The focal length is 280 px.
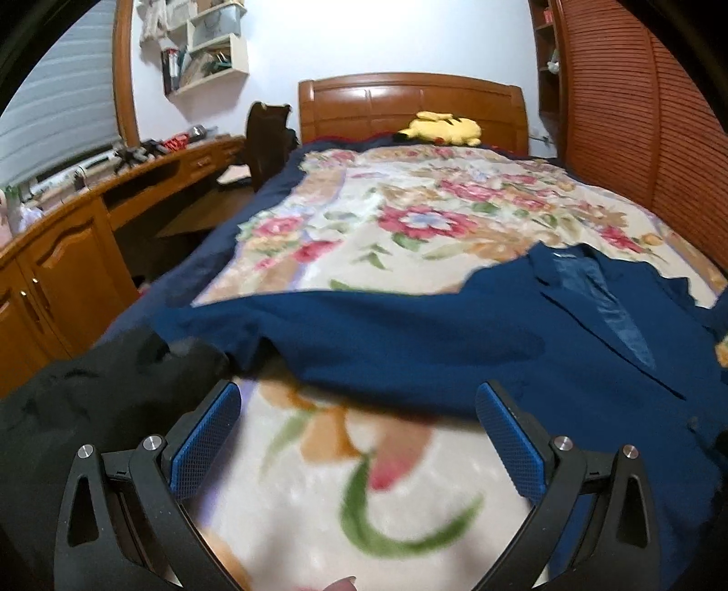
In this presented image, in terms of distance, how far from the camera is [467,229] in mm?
483

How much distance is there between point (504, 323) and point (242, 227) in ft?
1.854

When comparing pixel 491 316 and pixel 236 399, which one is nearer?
pixel 236 399

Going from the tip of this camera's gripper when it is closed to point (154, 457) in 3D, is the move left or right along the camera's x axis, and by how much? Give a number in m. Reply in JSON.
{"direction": "left", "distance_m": 0.057}

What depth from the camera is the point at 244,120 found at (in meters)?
1.441

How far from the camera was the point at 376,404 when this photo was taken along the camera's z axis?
8.42 inches

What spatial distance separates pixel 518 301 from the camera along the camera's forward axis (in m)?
0.277

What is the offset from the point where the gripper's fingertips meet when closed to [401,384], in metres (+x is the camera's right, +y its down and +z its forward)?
(0.034, 0.024, 0.072)

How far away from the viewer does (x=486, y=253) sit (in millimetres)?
406

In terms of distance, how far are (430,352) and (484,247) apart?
0.278 meters

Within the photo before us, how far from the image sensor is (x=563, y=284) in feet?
1.047

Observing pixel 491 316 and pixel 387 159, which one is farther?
pixel 387 159

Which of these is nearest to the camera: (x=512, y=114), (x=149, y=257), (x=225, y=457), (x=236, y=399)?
(x=236, y=399)

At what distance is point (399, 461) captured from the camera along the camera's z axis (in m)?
0.176

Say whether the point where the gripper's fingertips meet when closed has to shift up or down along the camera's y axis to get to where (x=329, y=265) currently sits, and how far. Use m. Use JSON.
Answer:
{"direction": "up", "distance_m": 0.091}

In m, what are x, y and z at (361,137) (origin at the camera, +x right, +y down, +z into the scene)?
(0.025, -0.952, 1.396)

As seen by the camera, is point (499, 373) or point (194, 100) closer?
point (499, 373)

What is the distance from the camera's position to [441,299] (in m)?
0.277

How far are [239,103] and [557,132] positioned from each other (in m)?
2.047

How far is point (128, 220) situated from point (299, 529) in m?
1.077

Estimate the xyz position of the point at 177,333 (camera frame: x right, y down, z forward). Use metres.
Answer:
(-0.223, 0.035, 0.296)

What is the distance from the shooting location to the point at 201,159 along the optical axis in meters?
1.127

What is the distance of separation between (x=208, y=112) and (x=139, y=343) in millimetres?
2015

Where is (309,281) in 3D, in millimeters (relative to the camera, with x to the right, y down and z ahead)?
(-63, -32, 370)

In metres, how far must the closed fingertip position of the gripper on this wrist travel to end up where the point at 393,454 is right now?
0.092

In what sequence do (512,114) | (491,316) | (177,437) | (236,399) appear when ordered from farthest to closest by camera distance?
(512,114)
(491,316)
(236,399)
(177,437)

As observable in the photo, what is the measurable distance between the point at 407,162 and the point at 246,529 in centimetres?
124.0
